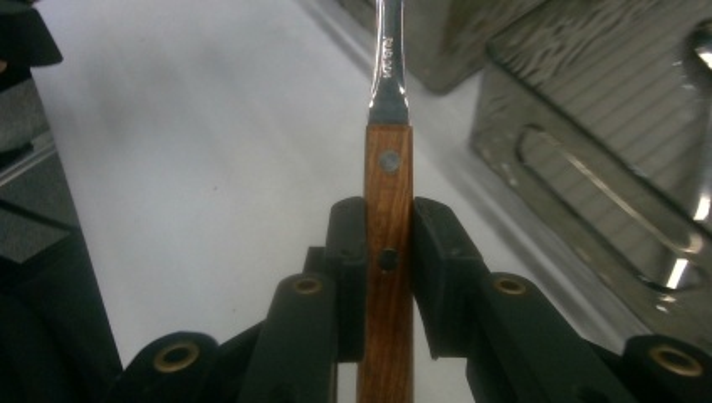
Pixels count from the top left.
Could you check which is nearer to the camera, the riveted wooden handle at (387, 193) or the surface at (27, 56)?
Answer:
The riveted wooden handle at (387, 193).
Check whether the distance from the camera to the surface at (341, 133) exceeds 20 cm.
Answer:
Yes.
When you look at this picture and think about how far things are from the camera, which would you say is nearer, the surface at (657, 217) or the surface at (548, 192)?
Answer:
The surface at (657, 217).
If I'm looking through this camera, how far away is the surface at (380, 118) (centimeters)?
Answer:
Roughly 8.6 cm.
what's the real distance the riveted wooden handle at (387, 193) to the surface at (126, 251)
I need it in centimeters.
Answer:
Roughly 21.0 cm.
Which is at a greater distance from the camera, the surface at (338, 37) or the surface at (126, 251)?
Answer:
The surface at (338, 37).
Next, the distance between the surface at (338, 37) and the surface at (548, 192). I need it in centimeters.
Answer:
Roughly 18.2 cm.
